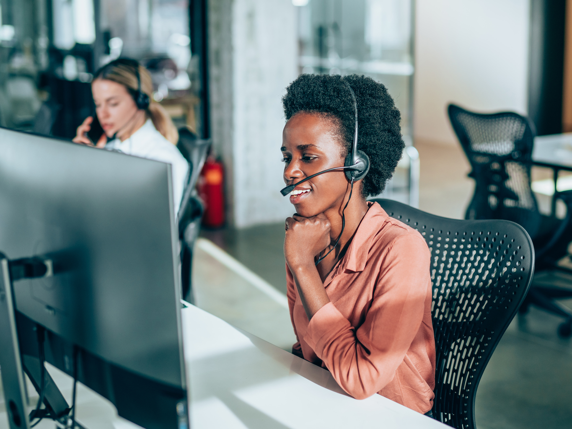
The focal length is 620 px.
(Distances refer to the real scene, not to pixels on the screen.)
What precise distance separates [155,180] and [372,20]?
463 centimetres

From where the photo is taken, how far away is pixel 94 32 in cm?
454

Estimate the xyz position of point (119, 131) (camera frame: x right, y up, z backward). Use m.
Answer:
(-0.66, 0.33, -2.45)

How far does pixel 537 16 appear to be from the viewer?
296 inches

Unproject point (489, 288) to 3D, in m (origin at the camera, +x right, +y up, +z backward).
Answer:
(0.40, -0.15, -1.23)

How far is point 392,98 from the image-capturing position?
1.31 m

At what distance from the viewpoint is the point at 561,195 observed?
283cm

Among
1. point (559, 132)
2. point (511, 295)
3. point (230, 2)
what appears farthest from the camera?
point (559, 132)

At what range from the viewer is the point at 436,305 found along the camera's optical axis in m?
1.35

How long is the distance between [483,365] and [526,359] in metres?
1.55

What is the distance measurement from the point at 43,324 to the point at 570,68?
8452 mm

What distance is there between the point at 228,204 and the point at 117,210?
397 cm

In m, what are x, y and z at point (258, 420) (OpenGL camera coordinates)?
(-0.05, -0.35, -1.04)

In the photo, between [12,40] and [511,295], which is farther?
[12,40]

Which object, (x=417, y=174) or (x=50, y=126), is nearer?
(x=50, y=126)

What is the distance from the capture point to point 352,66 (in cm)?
504

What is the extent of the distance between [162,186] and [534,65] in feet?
25.9

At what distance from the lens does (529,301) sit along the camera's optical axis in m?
3.04

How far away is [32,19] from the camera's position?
4678 millimetres

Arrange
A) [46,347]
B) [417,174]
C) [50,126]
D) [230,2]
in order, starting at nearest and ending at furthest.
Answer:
1. [46,347]
2. [50,126]
3. [230,2]
4. [417,174]

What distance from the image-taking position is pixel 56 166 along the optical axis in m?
0.86

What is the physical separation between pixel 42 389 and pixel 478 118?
2503 mm

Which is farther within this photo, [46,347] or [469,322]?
[469,322]
